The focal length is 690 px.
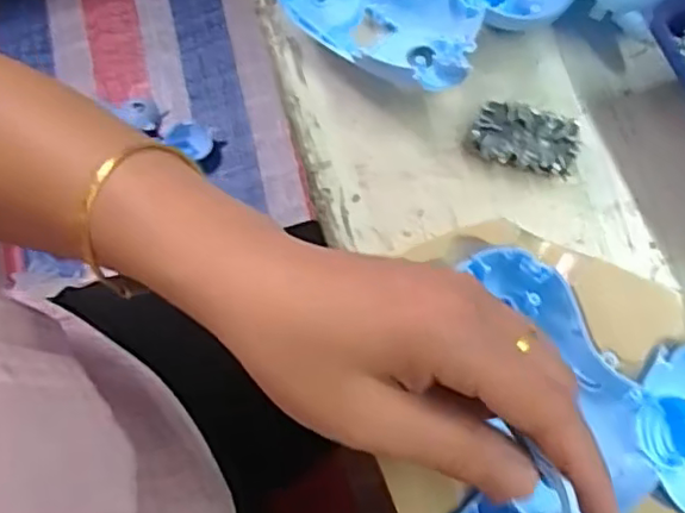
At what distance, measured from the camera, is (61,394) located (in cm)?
27.7

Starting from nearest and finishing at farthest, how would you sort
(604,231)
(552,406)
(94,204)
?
(552,406) → (94,204) → (604,231)

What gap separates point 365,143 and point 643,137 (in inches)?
5.97

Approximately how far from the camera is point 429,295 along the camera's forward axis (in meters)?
0.217

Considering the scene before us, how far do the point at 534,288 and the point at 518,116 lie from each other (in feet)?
0.337

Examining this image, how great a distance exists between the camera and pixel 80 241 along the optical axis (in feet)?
0.920

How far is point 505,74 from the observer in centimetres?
37.4

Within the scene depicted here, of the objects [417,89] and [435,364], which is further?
[417,89]

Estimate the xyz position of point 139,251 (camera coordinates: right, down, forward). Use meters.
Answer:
(-0.071, -0.002, 0.257)

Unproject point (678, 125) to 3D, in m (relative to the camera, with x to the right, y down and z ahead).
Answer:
(0.180, -0.070, 0.353)

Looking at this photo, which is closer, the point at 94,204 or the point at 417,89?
the point at 94,204

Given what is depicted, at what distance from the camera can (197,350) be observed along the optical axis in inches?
20.78

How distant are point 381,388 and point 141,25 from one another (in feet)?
3.881

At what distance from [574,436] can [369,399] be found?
0.063m

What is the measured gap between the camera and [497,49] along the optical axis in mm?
374

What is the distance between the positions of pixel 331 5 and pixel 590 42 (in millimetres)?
144

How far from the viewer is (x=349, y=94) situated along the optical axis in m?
0.382

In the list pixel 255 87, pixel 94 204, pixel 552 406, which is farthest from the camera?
pixel 255 87

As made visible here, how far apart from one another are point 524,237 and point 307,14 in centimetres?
18.1

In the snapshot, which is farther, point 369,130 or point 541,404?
point 369,130

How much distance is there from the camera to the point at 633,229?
13.46 inches

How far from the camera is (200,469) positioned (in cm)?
40.0

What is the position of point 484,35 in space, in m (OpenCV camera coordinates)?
(0.078, -0.123, 0.375)
